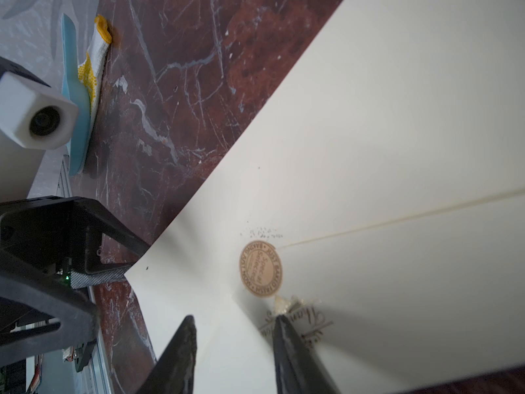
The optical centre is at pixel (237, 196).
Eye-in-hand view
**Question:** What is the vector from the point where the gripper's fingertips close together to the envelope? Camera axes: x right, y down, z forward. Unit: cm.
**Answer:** (4.7, -4.7, -2.0)

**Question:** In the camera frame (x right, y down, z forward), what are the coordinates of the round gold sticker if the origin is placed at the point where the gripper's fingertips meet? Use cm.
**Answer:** (1.2, -2.2, 1.1)

